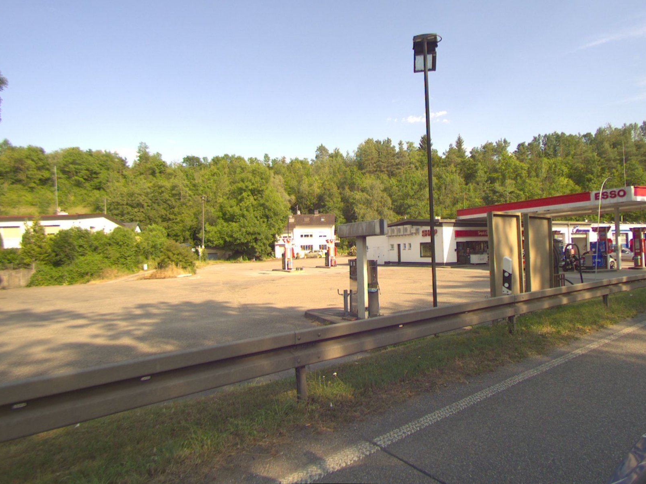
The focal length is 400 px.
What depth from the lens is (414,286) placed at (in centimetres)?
1961

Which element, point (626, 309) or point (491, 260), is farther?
point (626, 309)

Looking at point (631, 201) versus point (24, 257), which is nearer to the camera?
point (631, 201)

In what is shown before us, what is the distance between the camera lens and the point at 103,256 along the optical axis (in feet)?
143

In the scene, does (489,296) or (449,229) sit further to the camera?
(449,229)

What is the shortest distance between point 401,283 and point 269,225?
168 ft

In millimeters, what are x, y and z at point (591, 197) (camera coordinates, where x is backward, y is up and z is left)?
(-26898, 2973, -18398)

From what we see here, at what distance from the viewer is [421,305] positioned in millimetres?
12807

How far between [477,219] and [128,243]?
121 feet

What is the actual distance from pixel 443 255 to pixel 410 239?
17.6 feet

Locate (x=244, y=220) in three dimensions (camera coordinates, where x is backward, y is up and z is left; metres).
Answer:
(-66.58, 3.52, 12.94)

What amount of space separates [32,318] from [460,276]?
858 inches

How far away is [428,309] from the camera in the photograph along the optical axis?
1196cm

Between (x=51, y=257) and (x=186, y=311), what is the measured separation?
37.7m

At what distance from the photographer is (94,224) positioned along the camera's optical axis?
55658 mm

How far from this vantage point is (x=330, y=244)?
4570cm

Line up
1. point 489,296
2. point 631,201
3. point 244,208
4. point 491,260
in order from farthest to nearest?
point 244,208, point 631,201, point 491,260, point 489,296

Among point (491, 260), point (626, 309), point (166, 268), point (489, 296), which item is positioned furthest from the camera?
point (166, 268)

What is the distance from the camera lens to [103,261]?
136 ft

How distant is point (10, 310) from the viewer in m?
14.6

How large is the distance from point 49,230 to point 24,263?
12.1 meters

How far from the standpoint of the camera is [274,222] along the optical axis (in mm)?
69328

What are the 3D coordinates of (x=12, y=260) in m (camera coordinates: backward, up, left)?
(-39.77, -1.75, 30.12)
